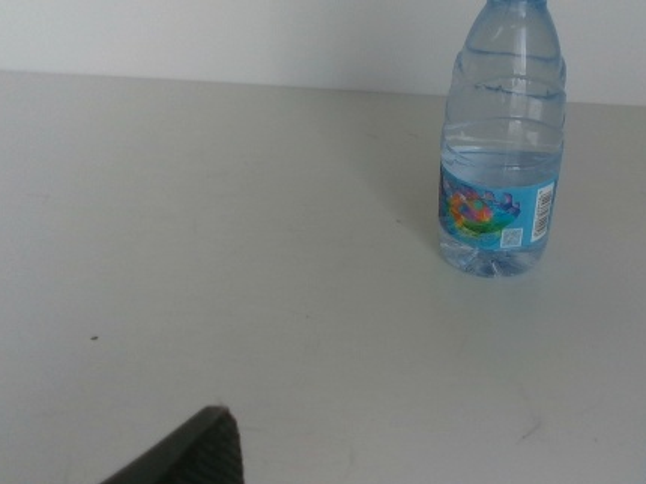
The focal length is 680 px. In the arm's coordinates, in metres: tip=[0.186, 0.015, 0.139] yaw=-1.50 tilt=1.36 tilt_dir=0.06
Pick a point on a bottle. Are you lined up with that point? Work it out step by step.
Bottle: pixel (502, 133)
Spot straight below the gripper: below the image
Offset right in the image: about 0.038 m
Offset up in the image: about 0.242 m
Image right, in the arm's axes = (cos(yaw), sin(yaw)) = (cos(-1.50), sin(-1.50)) = (0.071, -0.997)
Image up, in the arm's axes = (-sin(yaw), cos(yaw)) = (0.997, 0.071)
Move = offset right * image right + offset up * image up = 0.038 * (0.071, -0.997) + 0.242 * (0.997, 0.071) = (0.244, -0.021) m
Goal = tip + move = (0.186, 0.015) + (0.244, -0.021) = (0.430, -0.006) m
Distance to move = sqrt(0.244^2 + (-0.021)^2) = 0.245 m
Lined up (within 0.02 m)? 0.245 >= 0.02, so no
